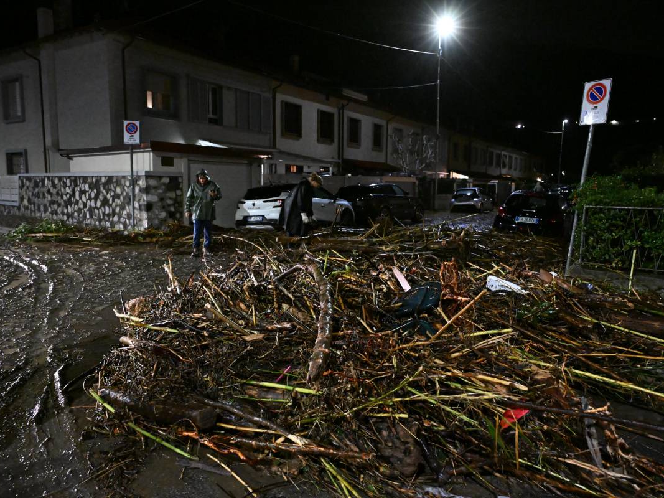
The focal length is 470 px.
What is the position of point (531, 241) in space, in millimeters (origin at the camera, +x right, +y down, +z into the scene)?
(3802, -136, 8852)

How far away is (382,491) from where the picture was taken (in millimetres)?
2691

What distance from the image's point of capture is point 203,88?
64.6 ft

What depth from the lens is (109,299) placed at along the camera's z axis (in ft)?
22.8

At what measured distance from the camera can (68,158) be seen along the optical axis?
18.3 metres

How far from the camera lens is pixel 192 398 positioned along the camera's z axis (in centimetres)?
350

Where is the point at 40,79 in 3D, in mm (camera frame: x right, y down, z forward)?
(-11536, -6711, 19076)

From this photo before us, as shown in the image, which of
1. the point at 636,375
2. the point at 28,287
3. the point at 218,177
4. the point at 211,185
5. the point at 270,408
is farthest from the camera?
the point at 218,177

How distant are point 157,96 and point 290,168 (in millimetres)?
8500

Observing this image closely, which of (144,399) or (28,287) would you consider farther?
(28,287)

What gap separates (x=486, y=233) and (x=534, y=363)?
4610mm

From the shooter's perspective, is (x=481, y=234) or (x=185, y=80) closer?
(x=481, y=234)

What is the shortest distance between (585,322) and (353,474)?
2.95 meters

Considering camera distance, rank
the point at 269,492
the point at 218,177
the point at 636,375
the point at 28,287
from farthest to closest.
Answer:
the point at 218,177 → the point at 28,287 → the point at 636,375 → the point at 269,492

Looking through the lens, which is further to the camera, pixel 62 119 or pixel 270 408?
pixel 62 119

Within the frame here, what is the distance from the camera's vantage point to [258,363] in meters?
3.93

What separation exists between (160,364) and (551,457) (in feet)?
9.73

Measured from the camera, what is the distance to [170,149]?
14.1 metres

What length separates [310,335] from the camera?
13.5 ft

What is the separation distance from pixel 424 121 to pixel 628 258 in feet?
104

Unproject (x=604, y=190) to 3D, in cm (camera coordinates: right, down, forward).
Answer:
(430, -92, 730)

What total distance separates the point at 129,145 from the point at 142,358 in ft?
38.7

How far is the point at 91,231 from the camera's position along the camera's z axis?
1356cm
